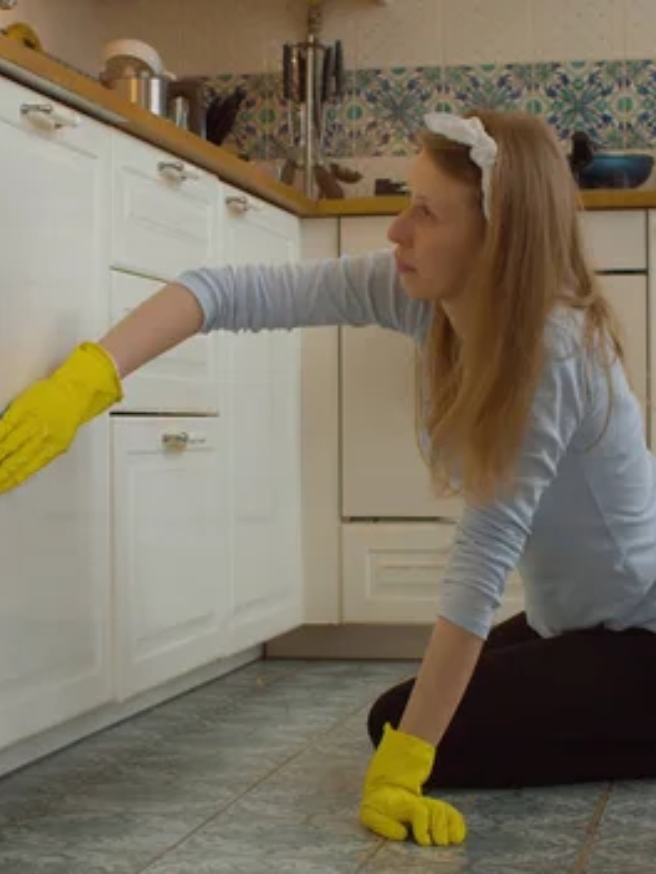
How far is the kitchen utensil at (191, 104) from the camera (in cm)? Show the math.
Endpoints: (198, 78), (194, 134)
Physical size: about 11.7 cm
Size in the image = sqrt((198 - 194)^2 + (134 - 78)^2) = 56 px
Focal length: about 1790 px
Distance from the camera = focal length * physical size / size in the image = 1790 * 11.7 / 56 = 374.0 cm
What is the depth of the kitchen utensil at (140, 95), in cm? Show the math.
Endpoints: (104, 75), (168, 108)
Physical size: about 12.4 cm
Size in the image = sqrt((168 - 104)^2 + (108 - 75)^2) = 72 px
Distance from the camera = focal length * physical size / size in the image = 1790 * 12.4 / 72 = 308.3 cm
